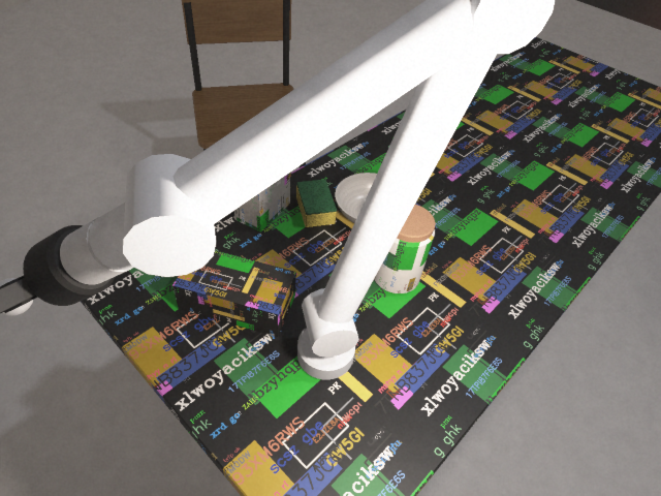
Which has more distance from the camera: the box near (x=239, y=292) or the sponge near (x=316, y=203)?
The sponge.
Pixel (x=491, y=459) is further than the jar near (x=408, y=253) by how much? Roughly is fine.
32 in.
What's the length of the vector from the sponge near (x=316, y=203) to pixel (x=249, y=105)? Roughly is fine.
50 in.
Compare the depth of pixel (x=372, y=148) and pixel (x=385, y=262); which is closer to the camera?
Pixel (x=385, y=262).
Determine whether pixel (x=208, y=486) is located at a distance greater than 94 in from the camera. (yes/no)
No.
